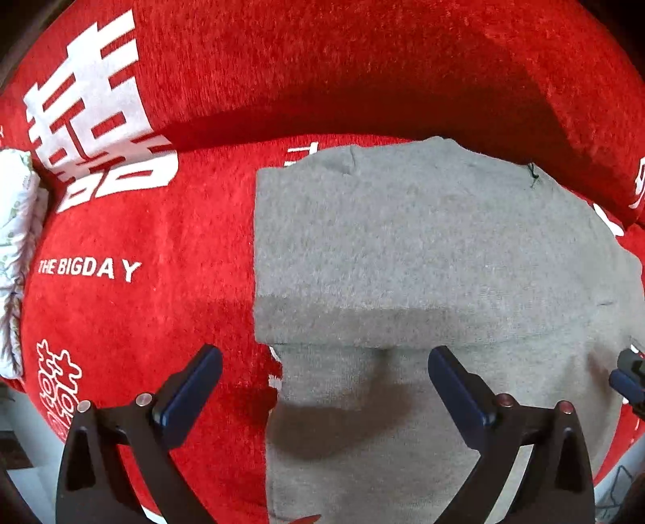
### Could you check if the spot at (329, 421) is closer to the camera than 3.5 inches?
Nope

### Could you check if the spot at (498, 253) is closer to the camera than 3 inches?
Nope

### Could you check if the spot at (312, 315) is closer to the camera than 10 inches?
Yep

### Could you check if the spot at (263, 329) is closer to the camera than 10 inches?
Yep

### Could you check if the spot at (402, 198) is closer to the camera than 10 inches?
Yep

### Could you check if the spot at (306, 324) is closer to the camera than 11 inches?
Yep

